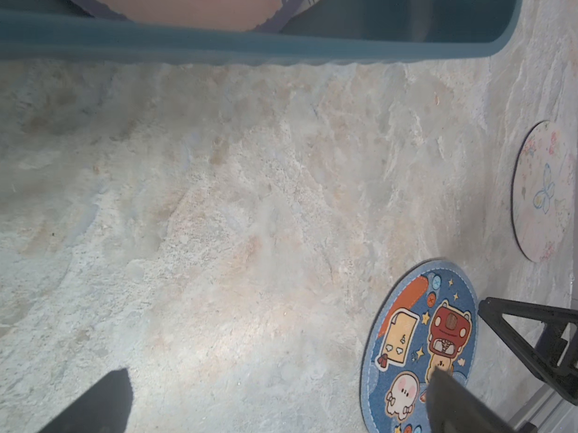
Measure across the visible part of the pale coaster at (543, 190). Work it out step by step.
Real size ≈ 17.4 cm
Edge pixels: (535, 262), (549, 120)
Apparent size = √((549 - 535)² + (262 - 120)²) = 143 px
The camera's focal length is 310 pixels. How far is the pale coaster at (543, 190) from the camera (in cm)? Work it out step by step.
Depth = focal length · real size / apparent size = 310 · 17.4 / 143 = 37.7 cm
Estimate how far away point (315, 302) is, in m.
0.23
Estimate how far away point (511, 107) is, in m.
0.35
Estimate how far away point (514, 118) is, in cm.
35.8
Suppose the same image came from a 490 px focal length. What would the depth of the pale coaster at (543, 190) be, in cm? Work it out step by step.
Depth = focal length · real size / apparent size = 490 · 17.4 / 143 = 59.6 cm
